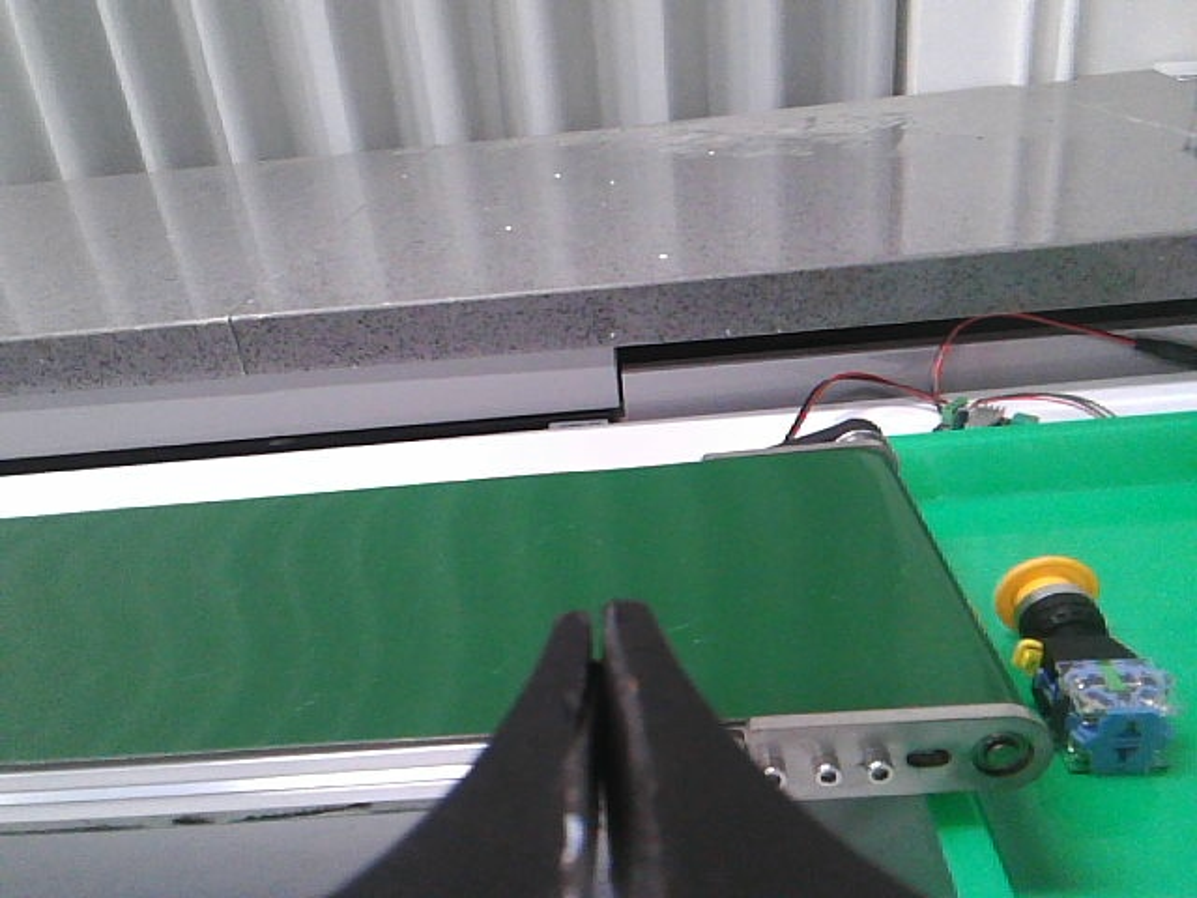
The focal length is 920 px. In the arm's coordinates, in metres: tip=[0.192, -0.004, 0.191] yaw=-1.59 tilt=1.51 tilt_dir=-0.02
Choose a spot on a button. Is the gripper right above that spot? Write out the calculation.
Button: at (1085, 661)
Spot straight below the gripper: below the image
Error right in the image ≈ 0.151 m
Error up in the image ≈ 0.166 m
Image right, in the arm's axes = (cos(yaw), sin(yaw)) = (cos(-1.59), sin(-1.59)) = (-0.019, -1.000)
Image up, in the arm's axes = (-sin(yaw), cos(yaw)) = (1.000, -0.019)
Move = error right × image right + error up × image up = 0.151 × (-0.019, -1.000) + 0.166 × (1.000, -0.019) = (0.163, -0.154) m
Target = tip + move = (0.192, -0.004) + (0.163, -0.154) = (0.355, -0.158) m
Distance to move = √(0.163² + (-0.154)²) = 0.224 m
Lined up (within 0.02 m)? 0.224 ≥ 0.02, so no
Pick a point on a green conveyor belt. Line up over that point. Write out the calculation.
Green conveyor belt: at (468, 588)
Spot straight below the gripper: below the image
Error right in the image ≈ -0.060 m
Error up in the image ≈ 0.183 m
Image right, in the arm's axes = (cos(yaw), sin(yaw)) = (cos(-1.59), sin(-1.59)) = (-0.019, -1.000)
Image up, in the arm's axes = (-sin(yaw), cos(yaw)) = (1.000, -0.019)
Move = error right × image right + error up × image up = -0.060 × (-0.019, -1.000) + 0.183 × (1.000, -0.019) = (0.184, 0.057) m
Target = tip + move = (0.192, -0.004) + (0.184, 0.057) = (0.376, 0.053) m
Distance to move = √(0.184² + 0.057²) = 0.193 m
Lined up already (within 0.02 m)? 0.193 ≥ 0.02, so no
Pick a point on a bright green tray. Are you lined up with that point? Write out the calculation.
Bright green tray: at (1104, 487)
Spot straight below the gripper: below the image
Error right in the image ≈ 0.231 m
Error up in the image ≈ 0.313 m
Image right, in the arm's axes = (cos(yaw), sin(yaw)) = (cos(-1.59), sin(-1.59)) = (-0.019, -1.000)
Image up, in the arm's axes = (-sin(yaw), cos(yaw)) = (1.000, -0.019)
Move = error right × image right + error up × image up = 0.231 × (-0.019, -1.000) + 0.313 × (1.000, -0.019) = (0.309, -0.237) m
Target = tip + move = (0.192, -0.004) + (0.309, -0.237) = (0.501, -0.241) m
Distance to move = √(0.309² + (-0.237)²) = 0.389 m
Lined up (within 0.02 m)? 0.389 ≥ 0.02, so no
